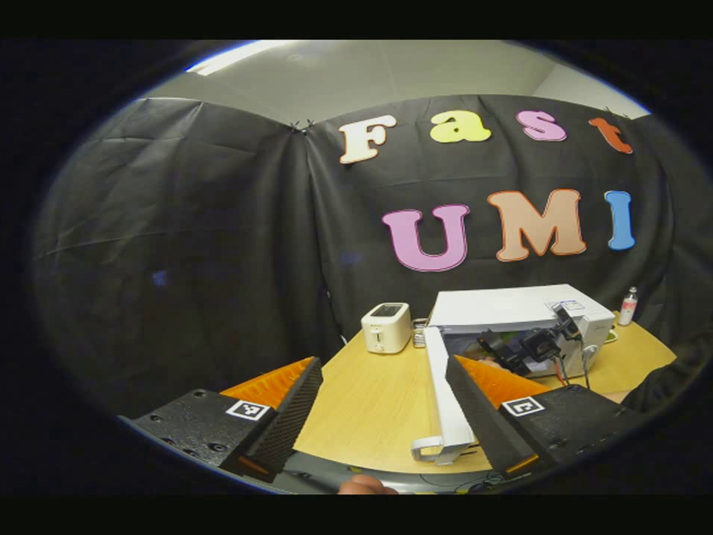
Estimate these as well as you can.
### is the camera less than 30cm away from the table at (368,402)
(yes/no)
No.

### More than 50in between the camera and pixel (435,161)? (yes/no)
No.

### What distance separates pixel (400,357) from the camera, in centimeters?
It's roughly 76.7cm from the lens.

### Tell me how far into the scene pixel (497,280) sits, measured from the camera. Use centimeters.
74.9cm or so.

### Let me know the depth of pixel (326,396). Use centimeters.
Depth: 59.0cm.

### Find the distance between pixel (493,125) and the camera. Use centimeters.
Its depth is about 61.9cm.

